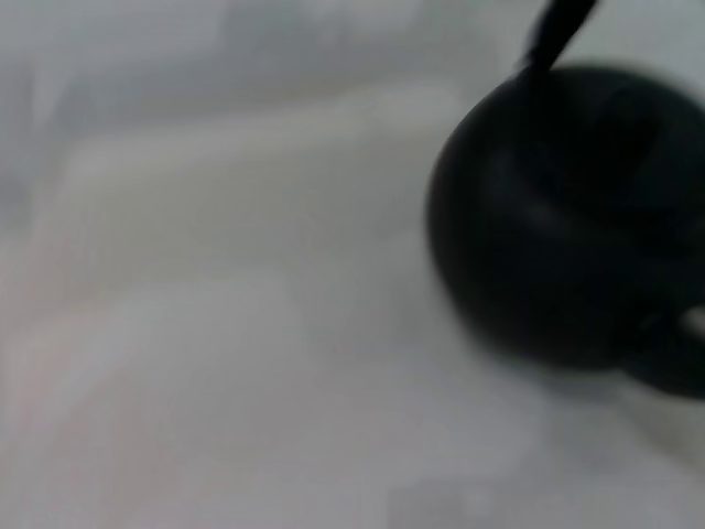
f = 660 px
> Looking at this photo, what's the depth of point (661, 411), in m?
approx. 0.287 meters
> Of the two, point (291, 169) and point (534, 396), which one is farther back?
point (291, 169)
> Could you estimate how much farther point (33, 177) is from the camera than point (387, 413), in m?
approx. 0.073 meters
